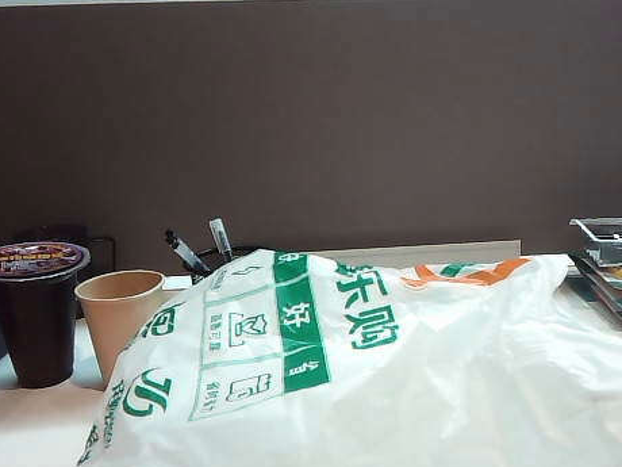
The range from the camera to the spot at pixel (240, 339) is 13.0 in.
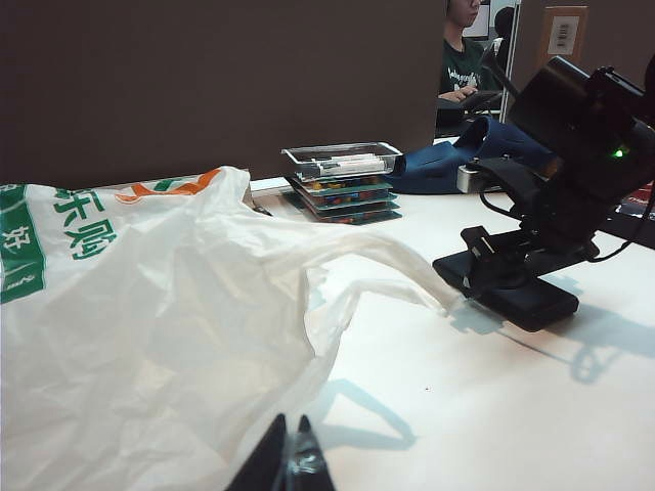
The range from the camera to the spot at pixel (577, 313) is 18.0 in.
